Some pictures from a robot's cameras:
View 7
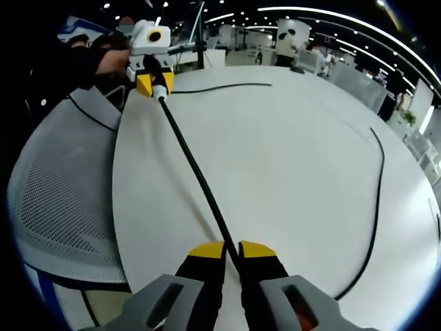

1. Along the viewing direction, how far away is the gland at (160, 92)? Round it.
17 cm
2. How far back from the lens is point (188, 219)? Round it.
15 cm
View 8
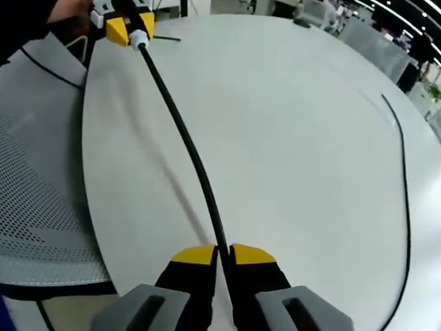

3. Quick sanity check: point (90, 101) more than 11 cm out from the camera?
yep
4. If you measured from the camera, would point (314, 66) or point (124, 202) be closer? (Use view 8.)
point (124, 202)
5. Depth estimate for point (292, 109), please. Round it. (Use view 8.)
25 cm
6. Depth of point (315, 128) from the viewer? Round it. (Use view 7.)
27 cm
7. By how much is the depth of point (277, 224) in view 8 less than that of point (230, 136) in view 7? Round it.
9 cm
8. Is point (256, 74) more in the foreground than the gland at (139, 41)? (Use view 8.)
nope
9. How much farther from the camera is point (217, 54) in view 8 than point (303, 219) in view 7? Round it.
17 cm
